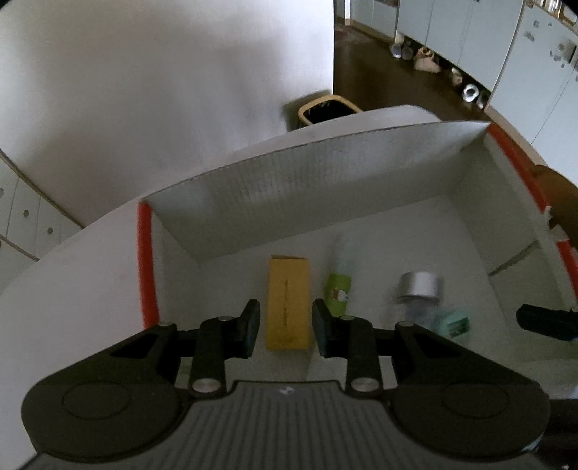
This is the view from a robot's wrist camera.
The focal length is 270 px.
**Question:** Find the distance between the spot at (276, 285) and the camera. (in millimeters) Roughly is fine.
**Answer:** 195 millimetres

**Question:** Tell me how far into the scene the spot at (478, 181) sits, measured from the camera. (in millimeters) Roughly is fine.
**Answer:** 190 millimetres

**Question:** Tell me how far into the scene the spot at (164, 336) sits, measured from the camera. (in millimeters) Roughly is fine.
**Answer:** 82 millimetres

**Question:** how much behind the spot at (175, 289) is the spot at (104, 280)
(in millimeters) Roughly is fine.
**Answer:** 81 millimetres

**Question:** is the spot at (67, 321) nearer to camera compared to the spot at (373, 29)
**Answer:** yep

